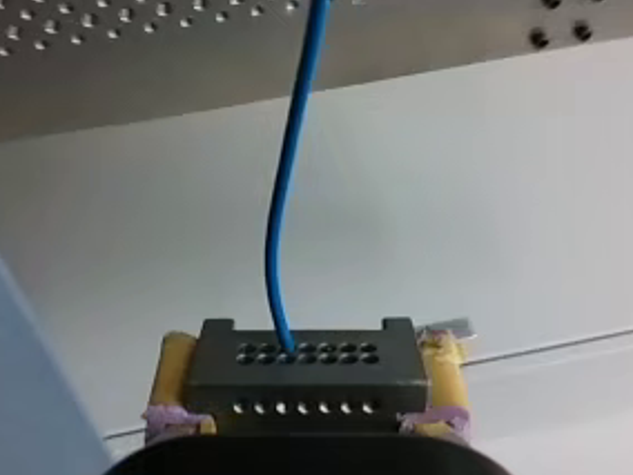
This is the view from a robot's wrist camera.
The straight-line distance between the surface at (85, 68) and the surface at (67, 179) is 11 inches.
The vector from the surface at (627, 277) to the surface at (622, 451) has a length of 12 inches.
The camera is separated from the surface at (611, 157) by 29 inches.
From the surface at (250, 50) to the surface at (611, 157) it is 19 inches.
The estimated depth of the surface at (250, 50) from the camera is 16 inches.
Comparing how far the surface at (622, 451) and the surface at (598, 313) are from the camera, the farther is the surface at (622, 451).
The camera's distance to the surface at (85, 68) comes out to 15 inches.
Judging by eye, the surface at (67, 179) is 25 inches from the camera.
